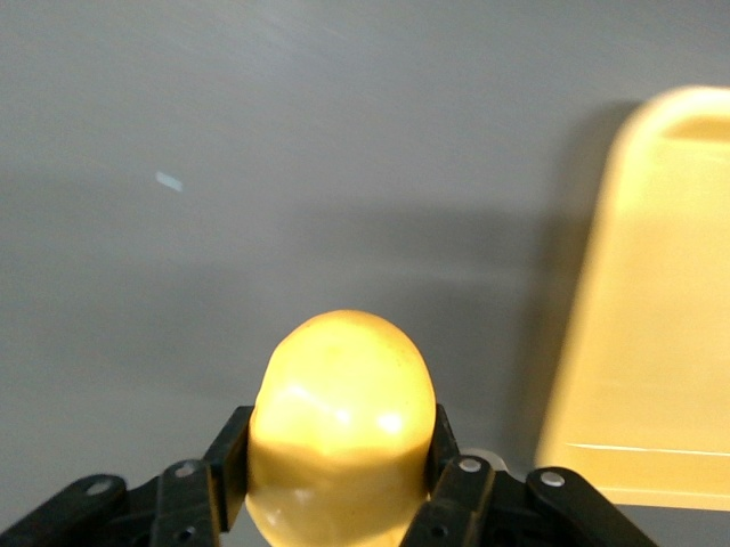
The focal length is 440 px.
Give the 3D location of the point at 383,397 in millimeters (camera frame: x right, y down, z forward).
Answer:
(4, 32, 119)

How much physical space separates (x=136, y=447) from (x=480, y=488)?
0.300 meters

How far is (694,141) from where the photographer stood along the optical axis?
0.244 metres

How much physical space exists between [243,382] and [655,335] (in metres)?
0.273

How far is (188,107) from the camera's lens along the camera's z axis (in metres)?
0.245

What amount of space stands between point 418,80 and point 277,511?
21.5cm

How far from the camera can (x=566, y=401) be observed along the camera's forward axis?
27.3cm

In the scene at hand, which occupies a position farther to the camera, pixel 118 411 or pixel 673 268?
pixel 118 411

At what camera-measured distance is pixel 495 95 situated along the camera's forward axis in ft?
0.792

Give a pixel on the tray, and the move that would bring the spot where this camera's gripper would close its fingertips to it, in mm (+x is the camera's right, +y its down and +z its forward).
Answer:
(650,320), offset (190, -35, 114)

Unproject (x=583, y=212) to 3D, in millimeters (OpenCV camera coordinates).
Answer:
(128, -39, 262)

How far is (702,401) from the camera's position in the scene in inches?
11.72

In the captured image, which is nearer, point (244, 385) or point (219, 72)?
point (219, 72)

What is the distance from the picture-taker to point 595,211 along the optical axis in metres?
0.261

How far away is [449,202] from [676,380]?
0.645 feet

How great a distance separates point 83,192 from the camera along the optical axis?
0.260 meters

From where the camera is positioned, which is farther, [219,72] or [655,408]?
[655,408]

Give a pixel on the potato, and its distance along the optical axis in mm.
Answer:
(343, 427), 114 mm

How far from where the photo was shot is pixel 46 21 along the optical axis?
0.232m
